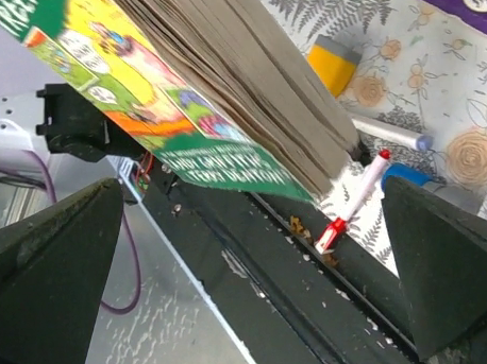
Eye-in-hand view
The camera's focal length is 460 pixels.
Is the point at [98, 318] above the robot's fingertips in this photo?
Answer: No.
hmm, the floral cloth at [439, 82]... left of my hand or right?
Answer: I'm going with right.
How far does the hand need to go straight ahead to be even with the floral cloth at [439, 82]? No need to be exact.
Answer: 18cm along the approach axis.
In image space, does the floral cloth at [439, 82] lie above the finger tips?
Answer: Yes.
